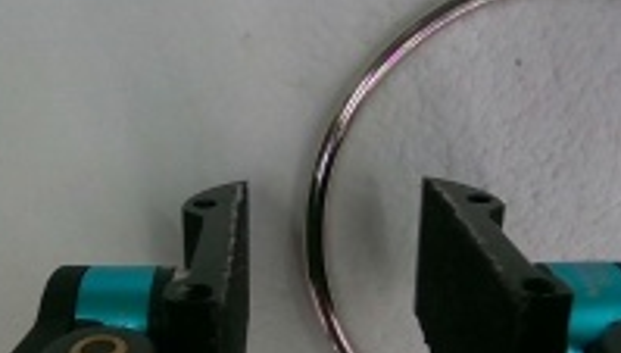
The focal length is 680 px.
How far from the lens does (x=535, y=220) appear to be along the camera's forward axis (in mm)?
116

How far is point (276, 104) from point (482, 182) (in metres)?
0.04

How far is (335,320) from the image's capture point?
0.11 metres

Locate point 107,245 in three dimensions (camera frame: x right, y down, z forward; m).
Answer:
(-0.034, 0.011, 0.110)

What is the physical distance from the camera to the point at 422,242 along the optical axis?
0.319 feet

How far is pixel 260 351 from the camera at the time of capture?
116 millimetres

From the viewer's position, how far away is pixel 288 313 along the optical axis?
0.378 feet

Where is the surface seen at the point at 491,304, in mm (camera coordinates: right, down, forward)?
(19, 13, 71)

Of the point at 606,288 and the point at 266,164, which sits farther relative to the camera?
the point at 266,164

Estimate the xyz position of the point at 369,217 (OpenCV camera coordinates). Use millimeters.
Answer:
(10, 7, 114)

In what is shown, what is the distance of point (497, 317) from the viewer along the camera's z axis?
0.07m

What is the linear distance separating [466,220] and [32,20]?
7.1 cm

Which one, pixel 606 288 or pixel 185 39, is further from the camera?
pixel 185 39

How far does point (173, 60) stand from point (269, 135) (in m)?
0.02

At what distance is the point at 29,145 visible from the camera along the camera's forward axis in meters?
0.11

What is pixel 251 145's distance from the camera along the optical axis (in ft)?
0.36

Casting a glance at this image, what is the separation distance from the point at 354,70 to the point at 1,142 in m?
0.06

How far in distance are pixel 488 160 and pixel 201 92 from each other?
1.89 inches

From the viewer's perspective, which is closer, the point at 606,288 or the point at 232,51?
the point at 606,288

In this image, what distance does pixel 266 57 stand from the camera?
0.11 meters

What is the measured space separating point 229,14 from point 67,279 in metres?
0.05
